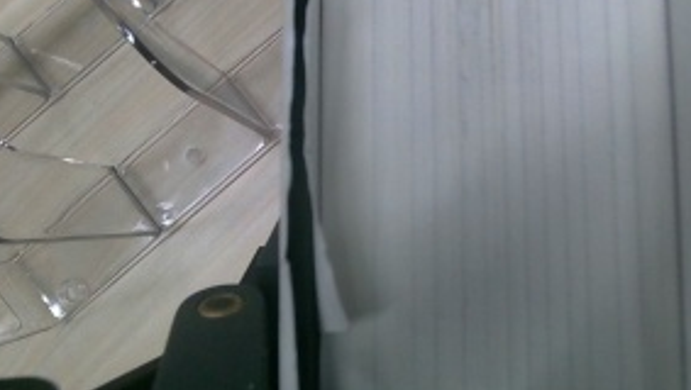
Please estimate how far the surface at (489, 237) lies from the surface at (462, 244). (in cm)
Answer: 0.4 cm
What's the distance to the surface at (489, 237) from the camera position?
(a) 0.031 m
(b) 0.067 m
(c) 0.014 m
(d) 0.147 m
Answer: b
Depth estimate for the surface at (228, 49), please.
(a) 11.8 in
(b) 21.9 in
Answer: a
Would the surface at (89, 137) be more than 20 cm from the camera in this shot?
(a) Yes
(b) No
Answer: a
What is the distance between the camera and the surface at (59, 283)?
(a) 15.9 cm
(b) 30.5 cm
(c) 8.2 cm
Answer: b
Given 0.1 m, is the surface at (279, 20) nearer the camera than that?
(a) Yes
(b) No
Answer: b
